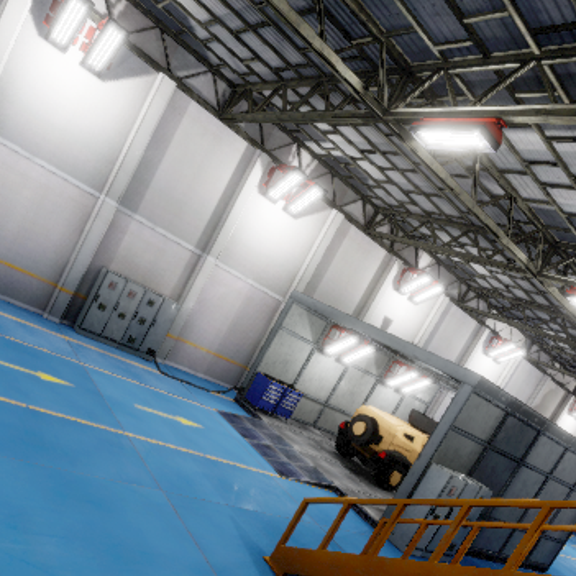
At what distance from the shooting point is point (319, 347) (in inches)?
778

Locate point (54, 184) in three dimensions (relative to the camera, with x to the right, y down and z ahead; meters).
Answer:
(-6.76, -2.87, 15.35)

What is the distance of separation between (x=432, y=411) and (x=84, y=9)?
23.1 metres

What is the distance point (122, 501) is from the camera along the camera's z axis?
726 centimetres

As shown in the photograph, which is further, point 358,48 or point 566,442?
point 566,442

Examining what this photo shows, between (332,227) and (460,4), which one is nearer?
(460,4)

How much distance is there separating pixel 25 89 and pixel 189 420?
9807 mm

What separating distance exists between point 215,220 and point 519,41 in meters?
11.0

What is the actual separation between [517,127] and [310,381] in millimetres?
11442

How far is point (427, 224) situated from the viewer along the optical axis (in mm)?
20173

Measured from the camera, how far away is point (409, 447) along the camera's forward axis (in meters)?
16.8

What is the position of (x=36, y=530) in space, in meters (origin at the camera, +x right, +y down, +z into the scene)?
(-2.93, 2.83, 5.55)

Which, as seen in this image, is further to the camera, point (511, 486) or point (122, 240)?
point (122, 240)

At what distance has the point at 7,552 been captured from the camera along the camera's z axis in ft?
16.3

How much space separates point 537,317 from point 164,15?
20.1 metres

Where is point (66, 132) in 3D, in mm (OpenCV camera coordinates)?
(-6290, -4260, 15258)

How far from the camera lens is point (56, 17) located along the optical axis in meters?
14.0

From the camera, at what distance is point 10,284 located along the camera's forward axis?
1522 centimetres

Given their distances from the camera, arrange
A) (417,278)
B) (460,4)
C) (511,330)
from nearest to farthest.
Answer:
(460,4), (417,278), (511,330)

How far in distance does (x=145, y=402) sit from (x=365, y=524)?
6.27m

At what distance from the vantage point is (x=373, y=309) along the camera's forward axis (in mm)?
23276

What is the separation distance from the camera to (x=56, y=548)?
17.8ft

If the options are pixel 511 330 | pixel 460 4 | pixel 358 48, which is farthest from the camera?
pixel 511 330
